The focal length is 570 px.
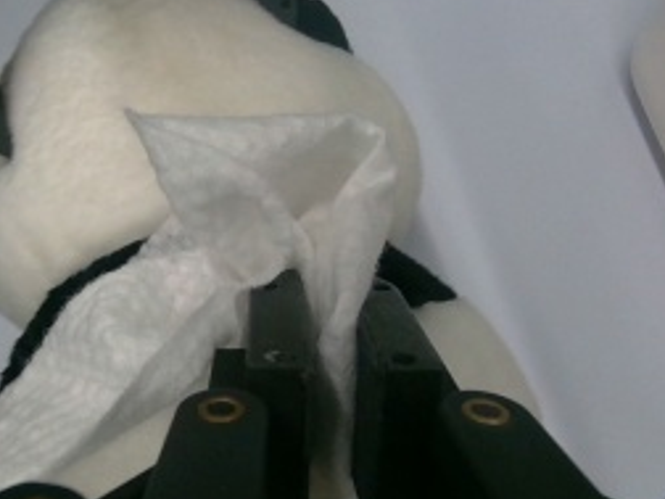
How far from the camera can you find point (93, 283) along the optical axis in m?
0.109

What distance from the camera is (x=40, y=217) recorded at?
0.135 meters

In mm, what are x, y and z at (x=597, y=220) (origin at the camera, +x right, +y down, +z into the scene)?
(114, -12, 264)

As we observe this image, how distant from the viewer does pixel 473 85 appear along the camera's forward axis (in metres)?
0.283

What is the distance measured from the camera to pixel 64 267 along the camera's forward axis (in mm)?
129

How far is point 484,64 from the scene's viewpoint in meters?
0.288

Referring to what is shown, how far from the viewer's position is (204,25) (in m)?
0.150

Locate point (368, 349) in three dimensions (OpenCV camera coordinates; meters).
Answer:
(0.005, 0.015, 0.084)

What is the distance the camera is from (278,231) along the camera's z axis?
115mm

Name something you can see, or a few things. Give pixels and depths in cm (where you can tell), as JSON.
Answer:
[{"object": "wipe", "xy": [230, 236], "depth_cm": 11.5}, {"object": "panda", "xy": [138, 117]}]

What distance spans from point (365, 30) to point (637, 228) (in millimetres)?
153

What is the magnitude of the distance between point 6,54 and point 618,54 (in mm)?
296

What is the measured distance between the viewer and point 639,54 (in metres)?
0.275

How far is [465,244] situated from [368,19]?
0.123m

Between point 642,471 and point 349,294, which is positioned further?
point 642,471

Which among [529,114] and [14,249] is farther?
[529,114]

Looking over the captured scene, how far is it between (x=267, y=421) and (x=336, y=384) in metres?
0.023

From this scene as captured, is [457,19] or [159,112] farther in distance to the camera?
[457,19]
